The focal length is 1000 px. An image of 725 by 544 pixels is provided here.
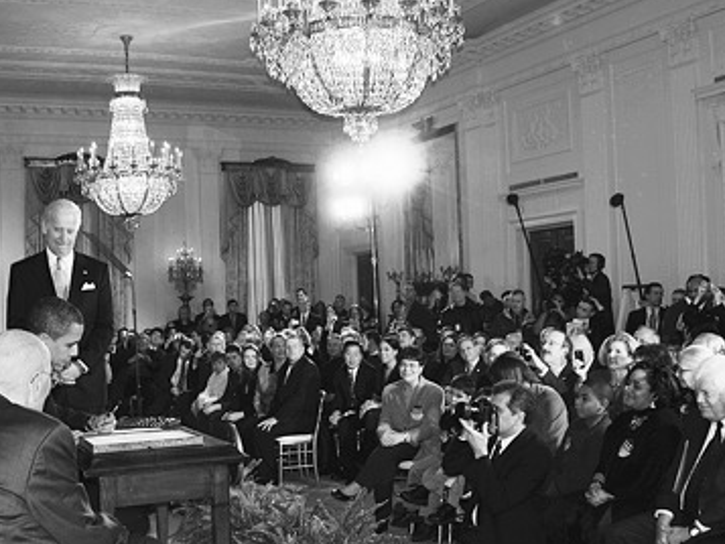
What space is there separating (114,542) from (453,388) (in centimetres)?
426

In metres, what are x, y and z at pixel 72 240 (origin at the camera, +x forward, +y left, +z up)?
(3.95, 1.17, 0.13)

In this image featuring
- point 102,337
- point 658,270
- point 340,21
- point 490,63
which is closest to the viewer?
point 102,337

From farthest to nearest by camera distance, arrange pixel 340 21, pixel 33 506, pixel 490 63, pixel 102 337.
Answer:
pixel 490 63
pixel 340 21
pixel 102 337
pixel 33 506

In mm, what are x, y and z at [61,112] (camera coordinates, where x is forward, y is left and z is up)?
(15430, 4737, 2519)

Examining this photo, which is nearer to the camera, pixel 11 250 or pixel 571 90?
pixel 571 90

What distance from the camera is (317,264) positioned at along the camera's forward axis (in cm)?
1713

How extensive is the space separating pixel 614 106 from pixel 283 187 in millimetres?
6895

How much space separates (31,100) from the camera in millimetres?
15087

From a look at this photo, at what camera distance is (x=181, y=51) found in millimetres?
12940

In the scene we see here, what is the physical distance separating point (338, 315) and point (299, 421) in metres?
6.01

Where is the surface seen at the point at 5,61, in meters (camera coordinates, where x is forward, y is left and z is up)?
(13.05, 4.78, 2.82)

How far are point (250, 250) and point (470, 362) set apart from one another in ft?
32.8

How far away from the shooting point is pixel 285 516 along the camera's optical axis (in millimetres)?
5275

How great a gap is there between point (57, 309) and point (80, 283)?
0.93 metres

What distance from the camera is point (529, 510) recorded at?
4745mm

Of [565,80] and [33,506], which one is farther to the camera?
[565,80]

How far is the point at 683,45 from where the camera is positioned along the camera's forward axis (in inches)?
412

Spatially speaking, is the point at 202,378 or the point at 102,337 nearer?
the point at 102,337

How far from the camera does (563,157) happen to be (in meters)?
12.1

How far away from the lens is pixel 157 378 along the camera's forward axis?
12.0 meters

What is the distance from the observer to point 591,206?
11.6 m

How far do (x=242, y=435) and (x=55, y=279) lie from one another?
4988mm
